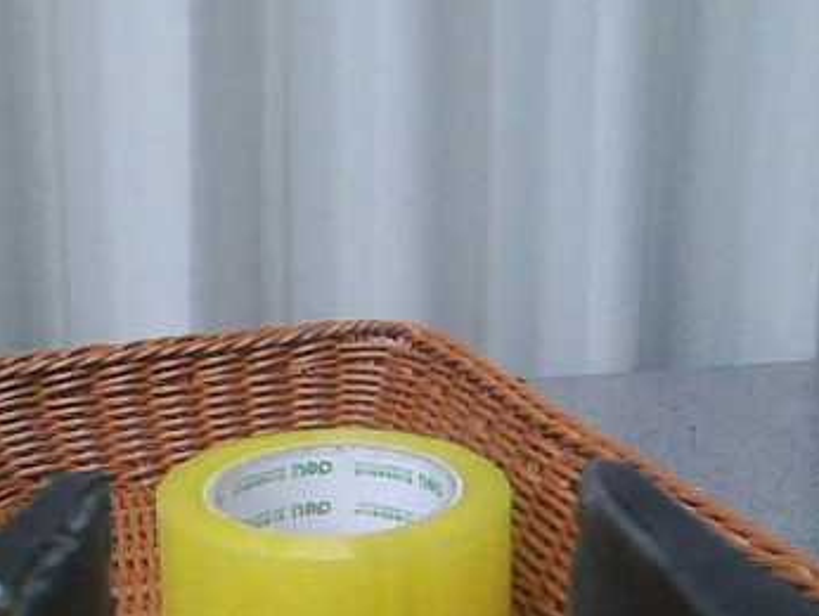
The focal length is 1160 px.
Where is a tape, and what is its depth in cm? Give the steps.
Position in the image: (332, 557)
Endpoints: (162, 576), (507, 576)
Span in pixels = 507 - 162 = 345 px
Physical span ~ 10.4 cm
Depth = focal length * physical span / span in pixels = 1160 * 10.4 / 345 = 35.0 cm
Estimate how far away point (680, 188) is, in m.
0.78
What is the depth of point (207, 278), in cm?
71.6
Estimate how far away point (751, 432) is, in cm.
60.7
